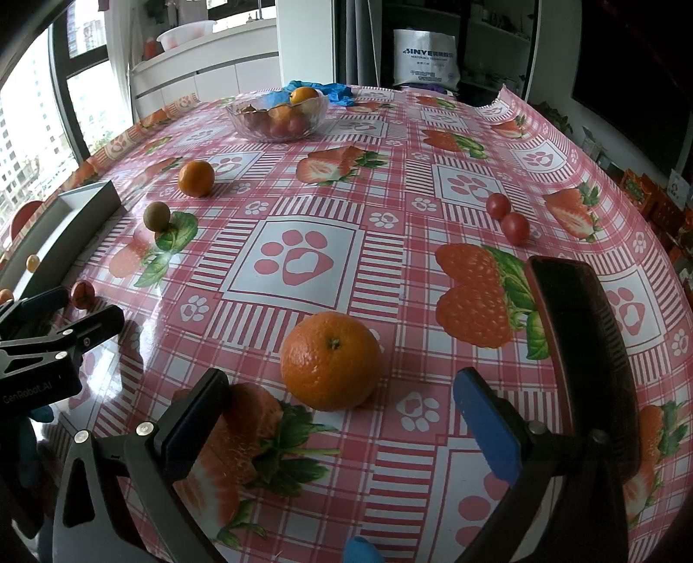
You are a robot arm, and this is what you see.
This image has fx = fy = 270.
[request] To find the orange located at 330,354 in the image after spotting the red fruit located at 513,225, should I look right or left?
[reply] Left.
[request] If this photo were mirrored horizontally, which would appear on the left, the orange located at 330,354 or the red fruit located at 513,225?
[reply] The red fruit.
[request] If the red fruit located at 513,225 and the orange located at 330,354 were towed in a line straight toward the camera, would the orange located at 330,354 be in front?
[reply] Yes.
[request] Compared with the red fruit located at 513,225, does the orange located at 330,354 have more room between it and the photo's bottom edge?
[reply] No.
